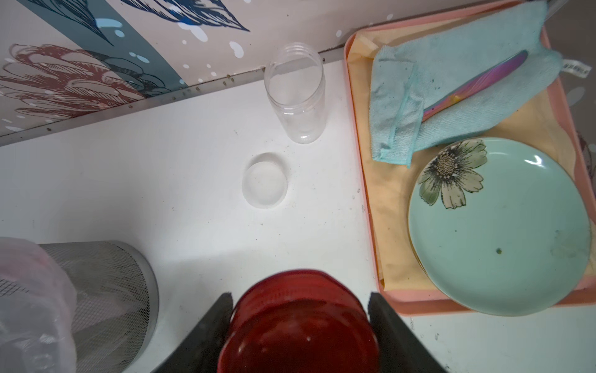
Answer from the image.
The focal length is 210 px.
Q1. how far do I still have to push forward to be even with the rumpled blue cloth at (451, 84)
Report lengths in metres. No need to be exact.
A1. 0.26 m

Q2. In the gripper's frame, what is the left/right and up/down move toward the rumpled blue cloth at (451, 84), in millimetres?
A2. right by 211 mm, up by 74 mm

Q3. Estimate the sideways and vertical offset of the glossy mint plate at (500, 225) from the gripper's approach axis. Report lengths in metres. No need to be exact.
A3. right by 0.25 m, down by 0.07 m

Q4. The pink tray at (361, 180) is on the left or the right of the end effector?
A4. right

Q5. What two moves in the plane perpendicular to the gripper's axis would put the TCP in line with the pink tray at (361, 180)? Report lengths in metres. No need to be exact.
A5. right by 0.09 m, down by 0.04 m

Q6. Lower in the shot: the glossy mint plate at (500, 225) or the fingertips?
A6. the fingertips

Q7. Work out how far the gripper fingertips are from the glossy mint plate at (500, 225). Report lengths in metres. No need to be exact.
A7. 0.30 m

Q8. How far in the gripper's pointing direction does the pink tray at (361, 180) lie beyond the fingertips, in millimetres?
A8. 202 mm

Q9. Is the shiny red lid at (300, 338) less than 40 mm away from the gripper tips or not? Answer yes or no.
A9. yes

